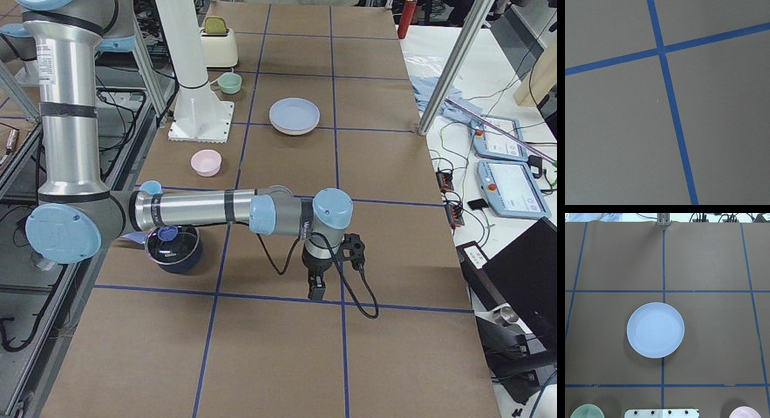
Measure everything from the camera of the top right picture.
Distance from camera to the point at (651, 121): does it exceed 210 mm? Yes
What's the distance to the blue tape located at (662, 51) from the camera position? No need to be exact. 343 mm
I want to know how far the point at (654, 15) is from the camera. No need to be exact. 340 mm
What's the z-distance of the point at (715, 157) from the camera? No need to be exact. 356 mm
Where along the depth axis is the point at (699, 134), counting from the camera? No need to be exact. 353 mm
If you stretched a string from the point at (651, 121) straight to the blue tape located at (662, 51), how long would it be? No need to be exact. 98 mm
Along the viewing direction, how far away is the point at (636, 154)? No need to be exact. 349 mm
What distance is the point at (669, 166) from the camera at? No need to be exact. 353 mm
